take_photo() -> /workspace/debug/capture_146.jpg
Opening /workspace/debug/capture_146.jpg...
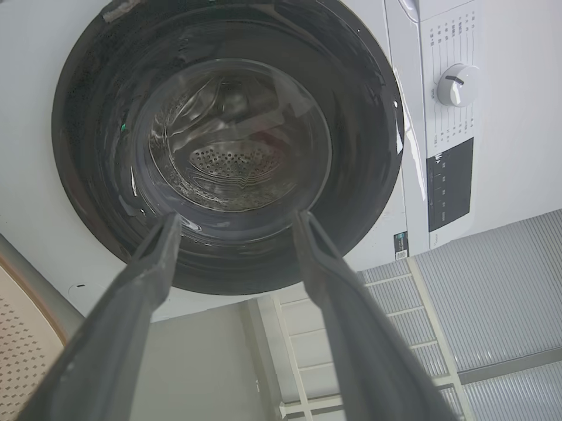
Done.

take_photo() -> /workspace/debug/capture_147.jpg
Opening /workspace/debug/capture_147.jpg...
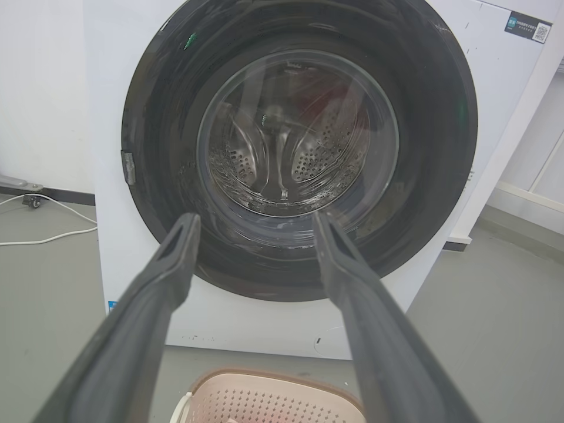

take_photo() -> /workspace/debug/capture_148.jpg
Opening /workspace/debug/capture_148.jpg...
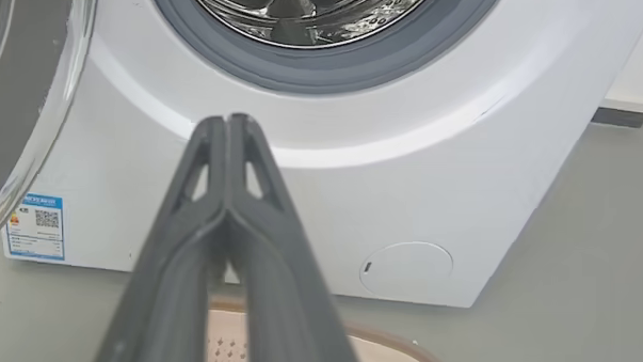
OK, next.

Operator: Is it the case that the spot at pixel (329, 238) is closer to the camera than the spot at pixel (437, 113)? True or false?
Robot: False
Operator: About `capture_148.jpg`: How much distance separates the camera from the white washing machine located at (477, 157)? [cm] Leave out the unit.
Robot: 58.7
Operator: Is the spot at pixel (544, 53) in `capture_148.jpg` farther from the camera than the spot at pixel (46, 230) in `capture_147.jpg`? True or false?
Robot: False
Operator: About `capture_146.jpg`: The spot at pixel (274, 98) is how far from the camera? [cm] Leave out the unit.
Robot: 42.2
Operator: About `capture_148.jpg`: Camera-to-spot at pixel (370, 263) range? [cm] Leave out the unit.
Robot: 68.7
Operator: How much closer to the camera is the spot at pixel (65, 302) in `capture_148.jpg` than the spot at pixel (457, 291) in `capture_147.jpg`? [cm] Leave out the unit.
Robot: 42.5
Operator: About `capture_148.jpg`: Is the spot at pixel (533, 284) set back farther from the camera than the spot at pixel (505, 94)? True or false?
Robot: True
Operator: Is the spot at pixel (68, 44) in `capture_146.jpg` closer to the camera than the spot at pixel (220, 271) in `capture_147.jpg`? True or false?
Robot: True
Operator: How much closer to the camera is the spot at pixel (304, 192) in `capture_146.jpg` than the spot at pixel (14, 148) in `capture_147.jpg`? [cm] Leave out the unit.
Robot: 44.5
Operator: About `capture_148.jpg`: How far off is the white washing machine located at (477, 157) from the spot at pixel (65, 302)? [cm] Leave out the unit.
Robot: 51.0
